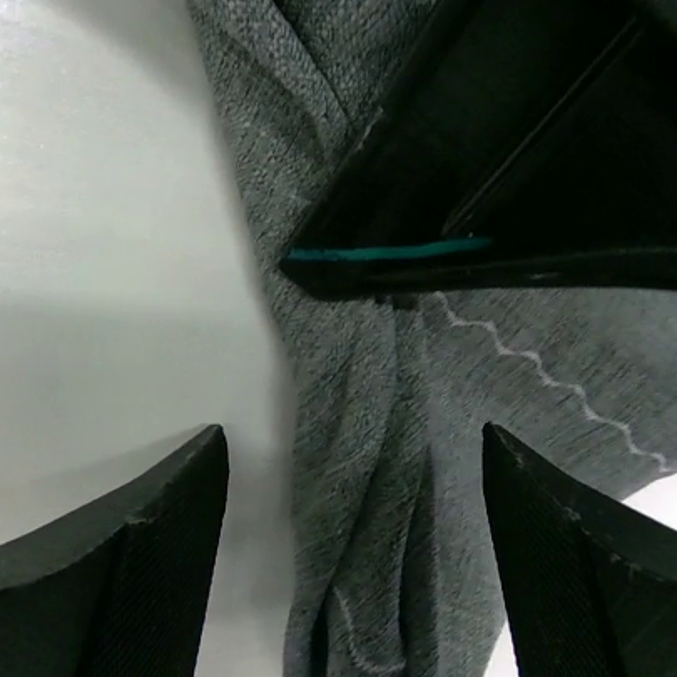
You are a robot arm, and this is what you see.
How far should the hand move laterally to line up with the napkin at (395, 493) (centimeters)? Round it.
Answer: From here, 1 centimeter to the right.
